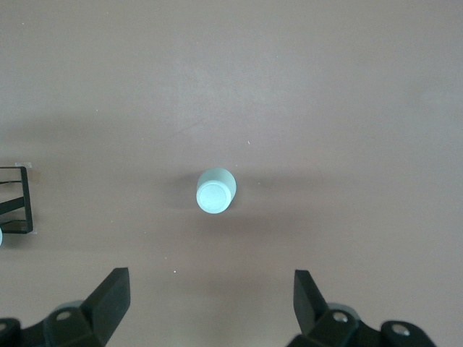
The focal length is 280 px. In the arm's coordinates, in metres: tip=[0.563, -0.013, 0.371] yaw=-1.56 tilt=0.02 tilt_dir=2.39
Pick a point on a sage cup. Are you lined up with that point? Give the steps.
Sage cup: at (215, 190)
Spot straight below the gripper: (227, 187)
Offset right in the picture ≈ -0.019 m
Offset up in the picture ≈ -0.003 m
Picture right, in the arm's axes = (cos(yaw), sin(yaw)) = (cos(-1.56), sin(-1.56)) = (0.011, -1.000)
Picture up, in the arm's axes = (-sin(yaw), cos(yaw)) = (1.000, 0.011)
Move = offset right · picture right + offset up · picture up = -0.019 · (0.011, -1.000) + (-0.003) · (1.000, 0.011) = (-0.003, 0.019) m
New position = tip + move = (0.563, -0.013) + (-0.003, 0.019) = (0.560, 0.006) m
Distance to move = √((-0.003)² + 0.019²) = 0.019 m
Lined up (within 0.02 m)? 0.019 < 0.02, so yes
